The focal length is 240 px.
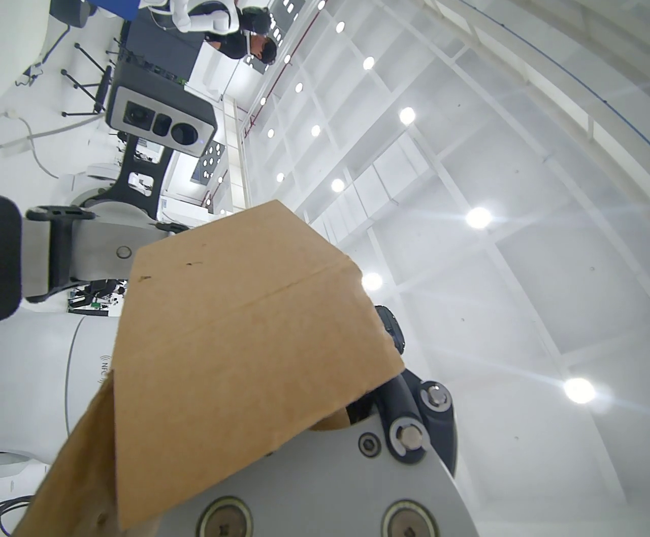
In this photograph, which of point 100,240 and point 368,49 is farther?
point 368,49

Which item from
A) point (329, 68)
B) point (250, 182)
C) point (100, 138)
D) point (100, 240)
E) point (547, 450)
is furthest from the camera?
point (250, 182)

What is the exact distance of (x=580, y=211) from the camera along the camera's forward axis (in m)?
2.88

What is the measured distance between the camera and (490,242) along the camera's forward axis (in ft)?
11.53

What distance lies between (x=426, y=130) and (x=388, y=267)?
2.62 metres

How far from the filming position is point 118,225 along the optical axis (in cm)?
14.5

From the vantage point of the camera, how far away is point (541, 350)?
3009mm

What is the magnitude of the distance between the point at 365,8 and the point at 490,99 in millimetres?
4426

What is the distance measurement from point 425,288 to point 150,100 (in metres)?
4.44

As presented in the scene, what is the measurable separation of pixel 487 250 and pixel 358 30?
6.19 m

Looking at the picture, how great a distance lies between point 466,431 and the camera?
3.50m

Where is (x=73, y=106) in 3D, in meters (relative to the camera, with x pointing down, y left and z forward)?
(-2.087, 3.019, 2.723)

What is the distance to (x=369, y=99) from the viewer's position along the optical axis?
529.9 centimetres

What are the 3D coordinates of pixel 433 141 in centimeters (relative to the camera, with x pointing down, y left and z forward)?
(-238.5, -210.5, 425.3)

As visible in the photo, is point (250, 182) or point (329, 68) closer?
point (329, 68)

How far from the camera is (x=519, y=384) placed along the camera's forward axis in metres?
3.12

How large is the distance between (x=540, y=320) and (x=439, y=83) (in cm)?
432.2

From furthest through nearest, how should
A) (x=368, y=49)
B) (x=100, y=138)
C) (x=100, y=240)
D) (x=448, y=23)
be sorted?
(x=368, y=49) → (x=448, y=23) → (x=100, y=138) → (x=100, y=240)

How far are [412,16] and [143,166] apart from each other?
23.337ft

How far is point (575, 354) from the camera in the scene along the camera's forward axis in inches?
108.67

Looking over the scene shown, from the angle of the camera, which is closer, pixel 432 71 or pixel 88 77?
pixel 88 77

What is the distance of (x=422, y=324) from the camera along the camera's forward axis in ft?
13.43

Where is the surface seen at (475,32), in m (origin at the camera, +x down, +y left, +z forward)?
(-3.849, -2.536, 3.502)
